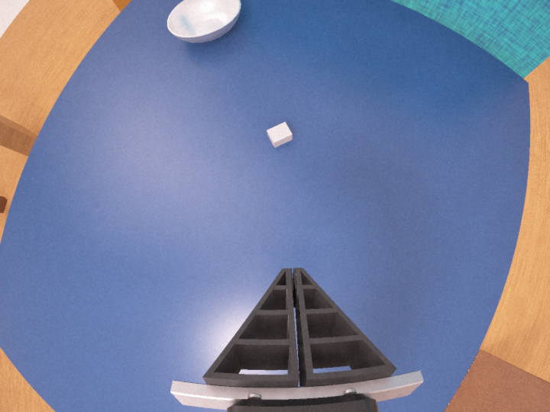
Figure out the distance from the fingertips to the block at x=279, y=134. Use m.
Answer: 0.293 metres
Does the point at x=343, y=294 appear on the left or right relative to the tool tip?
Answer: right
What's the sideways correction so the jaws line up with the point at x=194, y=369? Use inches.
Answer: left by 5.6 inches
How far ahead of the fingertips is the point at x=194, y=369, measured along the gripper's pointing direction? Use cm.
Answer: 7.6 centimetres
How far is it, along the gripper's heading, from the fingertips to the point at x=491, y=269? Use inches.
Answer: 5.7 inches
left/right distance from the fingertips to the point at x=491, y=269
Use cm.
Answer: right by 38.1 centimetres
